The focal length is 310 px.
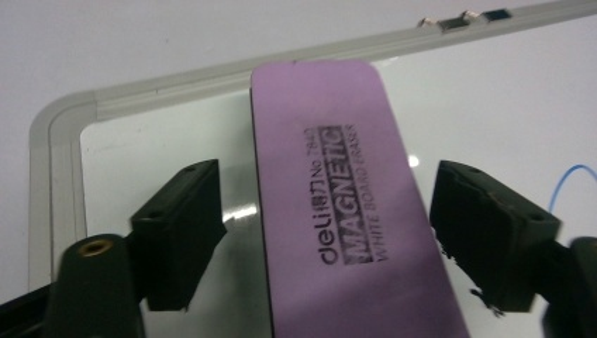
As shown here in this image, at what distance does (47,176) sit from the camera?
117 mm

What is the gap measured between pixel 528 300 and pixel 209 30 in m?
0.19

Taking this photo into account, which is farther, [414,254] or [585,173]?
[585,173]

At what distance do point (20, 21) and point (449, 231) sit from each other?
0.772 feet

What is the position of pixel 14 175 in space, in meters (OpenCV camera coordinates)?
(-0.119, 0.002, 0.127)

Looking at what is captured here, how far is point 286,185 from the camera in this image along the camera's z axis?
0.10 m

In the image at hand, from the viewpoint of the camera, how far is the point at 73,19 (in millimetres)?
173

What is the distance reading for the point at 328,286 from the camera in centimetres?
8.5

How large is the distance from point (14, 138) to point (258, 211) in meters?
0.12

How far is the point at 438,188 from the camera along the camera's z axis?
0.09 metres

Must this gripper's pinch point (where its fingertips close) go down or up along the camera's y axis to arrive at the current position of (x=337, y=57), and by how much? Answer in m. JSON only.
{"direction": "up", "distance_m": 0.067}

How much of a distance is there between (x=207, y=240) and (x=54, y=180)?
7.7 cm

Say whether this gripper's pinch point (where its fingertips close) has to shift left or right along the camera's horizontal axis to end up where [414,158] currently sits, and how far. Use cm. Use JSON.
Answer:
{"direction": "right", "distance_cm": 4.2}

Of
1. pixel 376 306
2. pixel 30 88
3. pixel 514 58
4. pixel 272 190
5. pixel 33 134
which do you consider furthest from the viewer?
pixel 514 58

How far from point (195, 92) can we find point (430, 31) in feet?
0.45

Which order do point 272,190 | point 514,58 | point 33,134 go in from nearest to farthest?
point 272,190, point 33,134, point 514,58

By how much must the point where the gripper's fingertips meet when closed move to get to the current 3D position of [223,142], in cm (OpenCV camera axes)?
(-4.2, -1.9, 1.8)

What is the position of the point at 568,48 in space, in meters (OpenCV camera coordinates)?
(0.162, -0.073, 0.183)

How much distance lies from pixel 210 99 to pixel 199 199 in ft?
0.25

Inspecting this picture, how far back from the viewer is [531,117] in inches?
6.08

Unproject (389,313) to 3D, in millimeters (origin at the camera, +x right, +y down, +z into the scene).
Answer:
(21, 33, 70)

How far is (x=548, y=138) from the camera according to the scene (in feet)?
0.49

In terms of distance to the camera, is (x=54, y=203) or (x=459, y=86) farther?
(x=459, y=86)

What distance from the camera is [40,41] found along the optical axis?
0.16 meters

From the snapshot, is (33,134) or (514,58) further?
(514,58)

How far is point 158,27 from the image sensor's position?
6.90 inches

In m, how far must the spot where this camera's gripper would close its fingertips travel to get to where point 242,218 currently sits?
0.03
